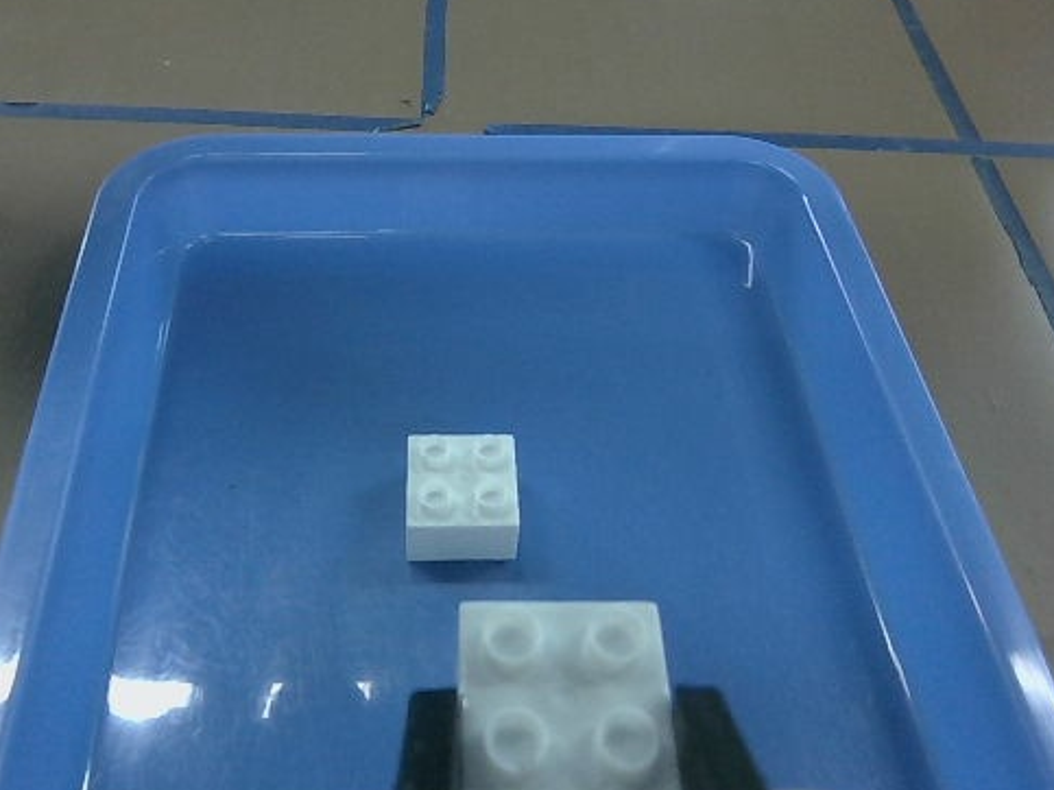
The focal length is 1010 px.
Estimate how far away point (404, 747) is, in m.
0.137
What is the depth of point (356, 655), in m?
0.275
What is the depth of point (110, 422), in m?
0.310
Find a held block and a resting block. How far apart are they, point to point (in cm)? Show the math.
Held block: at (566, 727), depth ≈ 14.9 cm
Resting block: at (463, 494), depth ≈ 28.7 cm
Gap across the image ≈ 2.8 cm
Depth gap = 28.7 - 14.9 = 13.8 cm
Total distance = √(gap across the image² + depth gap²) = √(2.8² + 13.8²) = 14.1 cm
